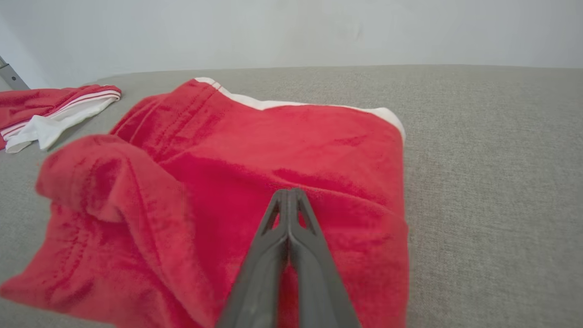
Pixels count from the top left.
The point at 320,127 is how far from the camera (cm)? Approximately 15.4 centimeters
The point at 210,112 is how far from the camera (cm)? Approximately 17.5 centimeters
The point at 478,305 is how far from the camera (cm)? Approximately 10.5 centimeters
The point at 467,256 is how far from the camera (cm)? Approximately 12.2 centimeters
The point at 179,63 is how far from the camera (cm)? Approximately 66.7 centimeters
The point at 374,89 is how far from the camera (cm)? Approximately 27.6 centimeters
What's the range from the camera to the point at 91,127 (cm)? Approximately 31.8 centimeters
